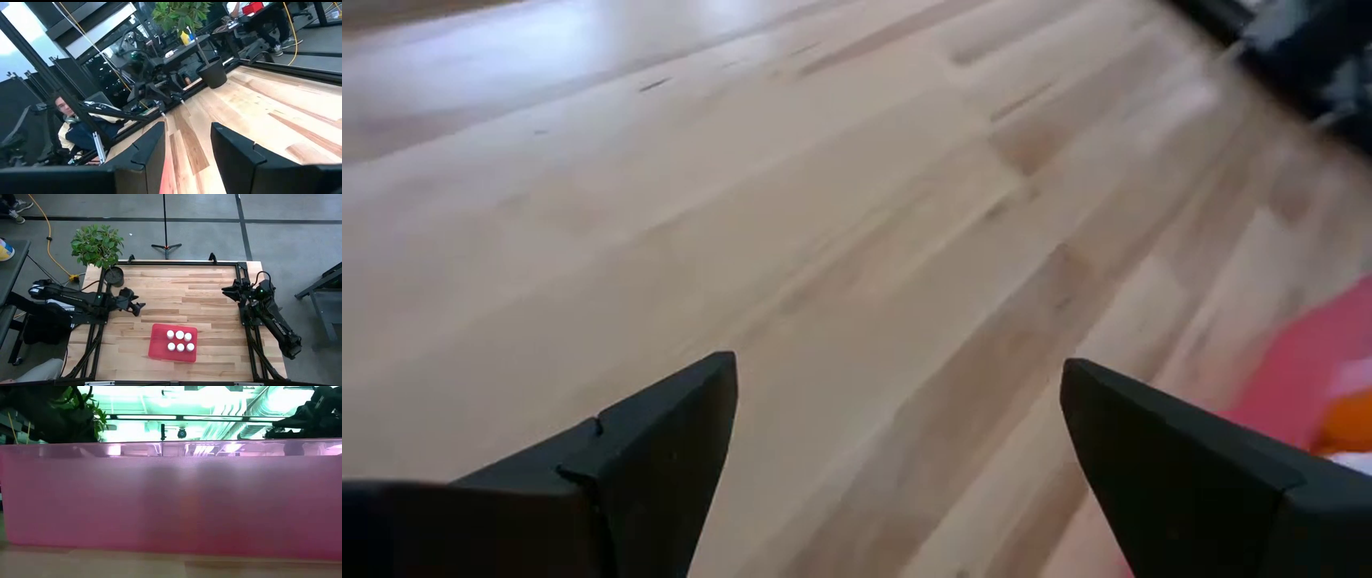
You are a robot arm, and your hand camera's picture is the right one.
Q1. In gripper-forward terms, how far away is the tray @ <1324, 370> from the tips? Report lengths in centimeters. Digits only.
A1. 11.8

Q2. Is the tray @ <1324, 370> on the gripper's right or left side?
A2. right

